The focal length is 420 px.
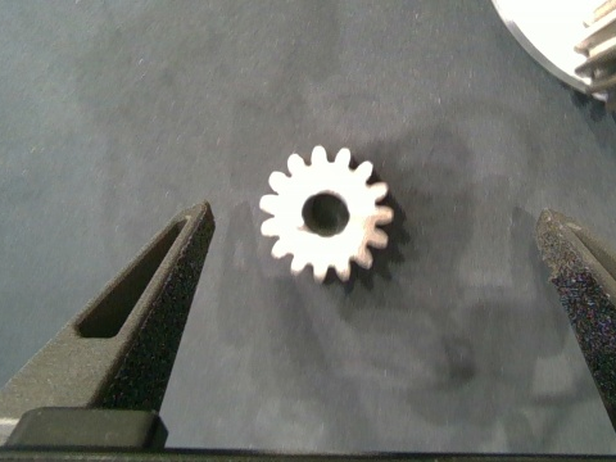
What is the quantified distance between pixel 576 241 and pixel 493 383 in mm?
79

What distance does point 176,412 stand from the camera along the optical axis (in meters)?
0.174

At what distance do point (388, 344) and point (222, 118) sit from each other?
0.106 meters

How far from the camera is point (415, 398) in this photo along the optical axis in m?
0.160

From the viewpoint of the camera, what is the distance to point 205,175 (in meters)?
0.160

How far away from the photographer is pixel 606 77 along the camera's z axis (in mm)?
119

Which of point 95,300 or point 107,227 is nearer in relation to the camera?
point 95,300

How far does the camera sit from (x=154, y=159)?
16.2 centimetres

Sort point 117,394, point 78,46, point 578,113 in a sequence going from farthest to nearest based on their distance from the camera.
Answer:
point 78,46 > point 578,113 > point 117,394

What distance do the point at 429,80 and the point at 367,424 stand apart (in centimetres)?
13.3

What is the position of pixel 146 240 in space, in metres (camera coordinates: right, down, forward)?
(-0.062, 0.004, 0.166)

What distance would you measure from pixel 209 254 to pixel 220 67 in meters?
0.070

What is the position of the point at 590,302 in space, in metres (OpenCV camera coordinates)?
(0.065, 0.016, 0.090)

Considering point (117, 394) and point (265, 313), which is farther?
point (265, 313)

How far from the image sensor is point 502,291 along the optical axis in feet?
0.492

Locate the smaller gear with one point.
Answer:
[326, 231]

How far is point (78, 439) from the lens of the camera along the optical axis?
0.197 ft

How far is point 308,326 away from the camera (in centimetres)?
16.2
